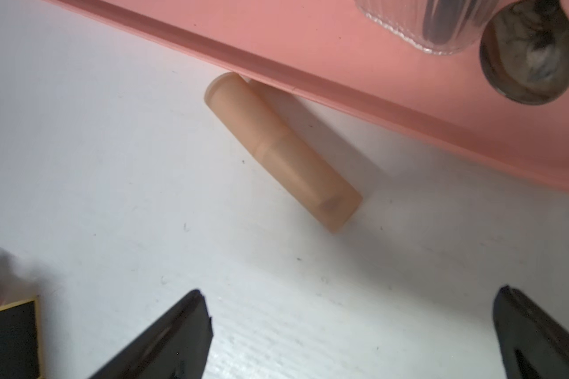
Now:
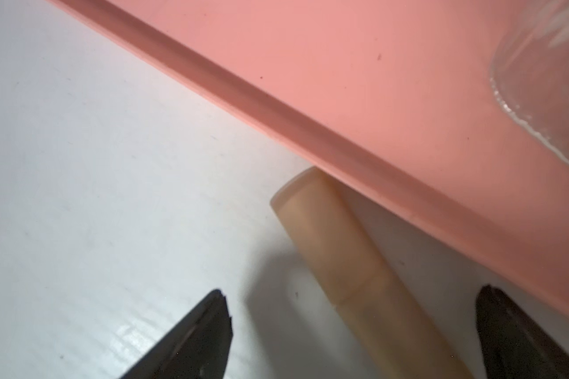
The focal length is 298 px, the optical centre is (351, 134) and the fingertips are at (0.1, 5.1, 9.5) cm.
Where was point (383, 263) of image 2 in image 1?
[285, 125]
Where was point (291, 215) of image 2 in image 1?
[219, 104]
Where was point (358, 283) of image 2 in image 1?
[265, 137]
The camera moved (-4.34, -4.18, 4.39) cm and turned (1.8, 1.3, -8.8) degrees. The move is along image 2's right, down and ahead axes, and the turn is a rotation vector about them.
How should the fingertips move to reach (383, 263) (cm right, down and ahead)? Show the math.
Same point in image 1: (285, 125)
Lens distortion: small
Corrected for the turn = (285, 125) rotated by (-1.8, -1.3, 8.8) degrees = (279, 124)
Shift in y = 124 - 263 = -139 px
Pixels from centre = 124 - 134 = -10 px
Depth = (focal length · move down - pixels from centre · move ahead) / shift = (298 · (-4.18) - (-10) · 4.39) / (-139) = (-1245.64 - (-43.9)) / (-139) = -1201.74 / (-139) = 8.6 cm
Right of the camera ≈ 0.9 cm
Down from the camera ≈ 3.5 cm
From the fingertips = (right, down, depth) - fingertips = (0.9, 3.5, 8.6) - (0.1, 5.1, 9.5) = (0.8, -1.6, -0.9) cm
Between the fingers? maybe
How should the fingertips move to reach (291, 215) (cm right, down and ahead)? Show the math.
Same point in image 1: (219, 104)
Lens distortion: small
Corrected for the turn = (219, 104) rotated by (-1.8, -1.3, 8.8) degrees = (217, 93)
Shift in y = 93 - 215 = -122 px
Pixels from centre = 93 - 134 = -41 px
Depth = (focal length · move down - pixels from centre · move ahead) / shift = (298 · (-4.18) - (-41) · 4.39) / (-122) = (-1245.64 - (-179.99)) / (-122) = -1065.65 / (-122) = 8.7 cm
Right of the camera ≈ -1.8 cm
Down from the camera ≈ 2.2 cm
From the fingertips = (right, down, depth) - fingertips = (-1.8, 2.2, 8.7) - (0.1, 5.1, 9.5) = (-1.9, -2.9, -0.8) cm
Between the fingers? no
